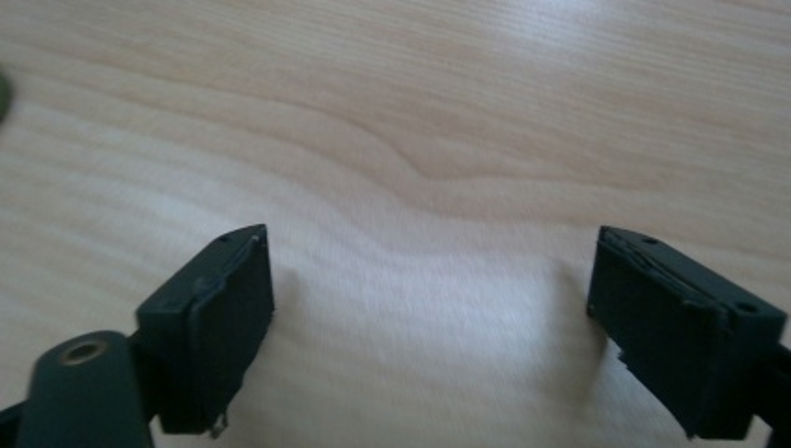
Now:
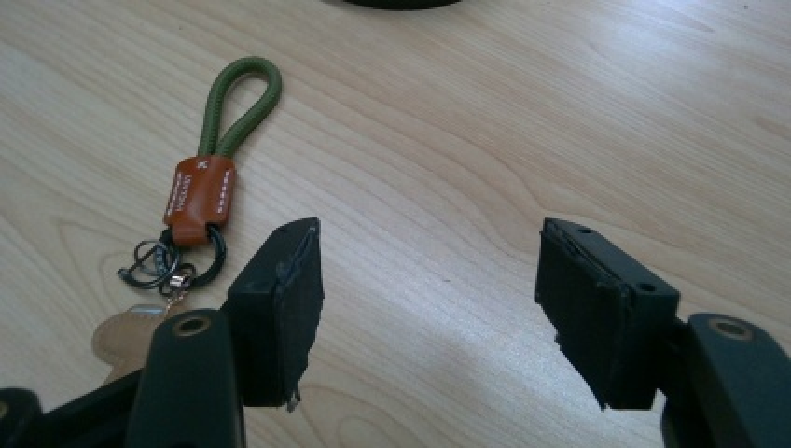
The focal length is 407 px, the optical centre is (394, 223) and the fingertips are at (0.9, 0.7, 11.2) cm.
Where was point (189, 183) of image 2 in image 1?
out of view
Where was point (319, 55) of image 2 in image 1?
[72, 37]
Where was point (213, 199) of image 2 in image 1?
out of view
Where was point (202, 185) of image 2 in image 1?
out of view
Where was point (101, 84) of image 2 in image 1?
out of view
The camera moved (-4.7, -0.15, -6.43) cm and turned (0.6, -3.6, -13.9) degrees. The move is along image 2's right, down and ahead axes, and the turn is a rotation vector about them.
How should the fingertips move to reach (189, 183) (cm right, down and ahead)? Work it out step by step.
Match in image 1: out of view, so can't triangulate
Depth ≈ 16.8 cm
Right of the camera = (x − centre x) × depth ÷ focal length = (189 − 394) × 16.8 ÷ 407 = -8.5 cm
Down from the camera = (y − centre y) × depth ÷ focal length = (183 − 223) × 16.8 ÷ 407 = -1.7 cm
Offset = (right, down, depth) − fingertips = (-8.5, -1.7, 16.8) − (0.9, 0.7, 11.2) = (-9.4, -2.4, 5.6) cm
Would the fingertips close on that exact spot? no
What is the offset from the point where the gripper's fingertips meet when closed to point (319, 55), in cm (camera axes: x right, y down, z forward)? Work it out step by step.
Match in image 1: (72, 37)
Lens distortion: small
Corrected for the turn = (72, 37) rotated by (-0.6, 3.6, 13.9) degrees = (163, -16)
Disparity in x = 163 − 319 = -156 px
Pixels from centre = 163 − 394 = -231 px
Depth = (focal length × move right − pixels from centre × move ahead) ÷ disparity = (407 × (-4.7) − (-231) × (-6.43)) ÷ (-156) = (-1912.9 − 1485.33) ÷ (-156) = -3398.23 ÷ (-156) = 21.8 cm
Right of the camera = (x − centre x) × depth ÷ focal length = (319 − 394) × 21.8 ÷ 407 = -4.0 cm
Down from the camera = (y − centre y) × depth ÷ focal length = (55 − 223) × 21.8 ÷ 407 = -9.0 cm
Offset = (right, down, depth) − fingertips = (-4.0, -9.0, 21.8) − (0.9, 0.7, 11.2) = (-4.9, -9.7, 10.6) cm
Would the fingertips close on that exact spot? no
